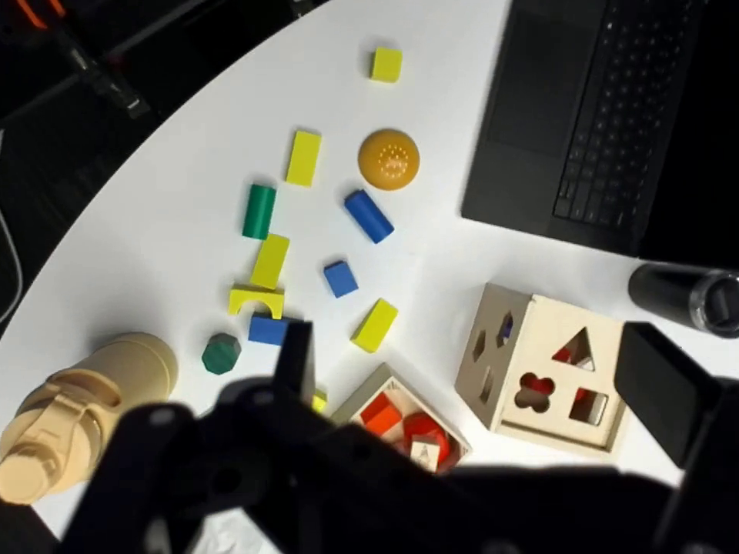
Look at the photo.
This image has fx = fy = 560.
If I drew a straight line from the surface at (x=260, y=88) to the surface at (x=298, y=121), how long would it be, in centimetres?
The real-world distance between the surface at (x=260, y=88) and the surface at (x=298, y=121) is approximately 5.6 centimetres.

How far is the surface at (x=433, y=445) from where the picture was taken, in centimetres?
The surface at (x=433, y=445) has a depth from the camera of 64.7 centimetres.

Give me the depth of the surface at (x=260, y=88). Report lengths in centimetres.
Relative to the camera, the surface at (x=260, y=88) sits at a depth of 65.3 centimetres.

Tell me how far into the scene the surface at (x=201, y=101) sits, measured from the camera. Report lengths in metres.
The surface at (x=201, y=101) lies at roughly 0.647 metres from the camera.

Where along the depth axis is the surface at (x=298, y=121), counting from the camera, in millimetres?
The z-distance from the camera to the surface at (x=298, y=121) is 661 millimetres.

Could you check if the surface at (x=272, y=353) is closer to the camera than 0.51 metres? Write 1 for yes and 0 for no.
0

